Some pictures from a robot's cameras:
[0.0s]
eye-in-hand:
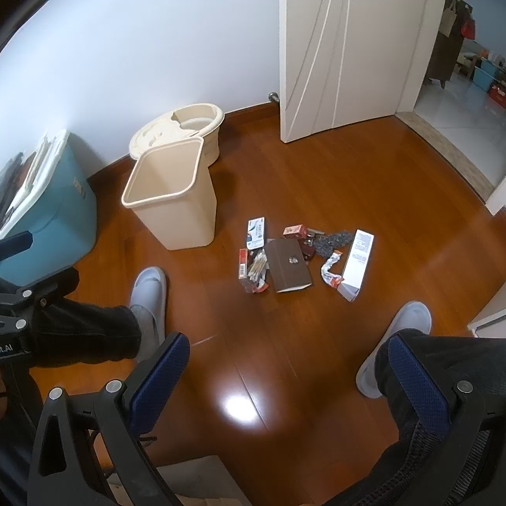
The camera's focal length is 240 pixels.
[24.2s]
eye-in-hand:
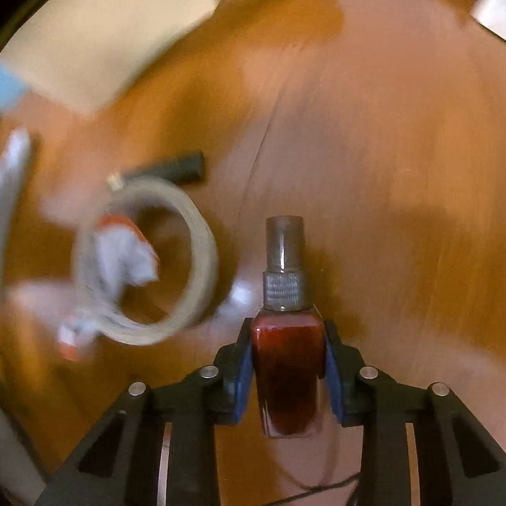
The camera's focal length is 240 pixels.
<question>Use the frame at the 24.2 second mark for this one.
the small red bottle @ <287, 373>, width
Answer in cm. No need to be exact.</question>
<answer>3 cm.</answer>
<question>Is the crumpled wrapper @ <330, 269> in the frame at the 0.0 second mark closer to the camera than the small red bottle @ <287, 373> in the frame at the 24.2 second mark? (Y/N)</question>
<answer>N.</answer>
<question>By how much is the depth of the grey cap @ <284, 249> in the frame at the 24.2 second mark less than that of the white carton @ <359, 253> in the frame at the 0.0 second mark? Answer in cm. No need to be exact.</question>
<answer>54 cm.</answer>
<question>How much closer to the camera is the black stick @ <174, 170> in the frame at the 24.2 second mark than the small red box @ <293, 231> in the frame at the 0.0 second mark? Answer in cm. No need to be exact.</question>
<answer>57 cm.</answer>
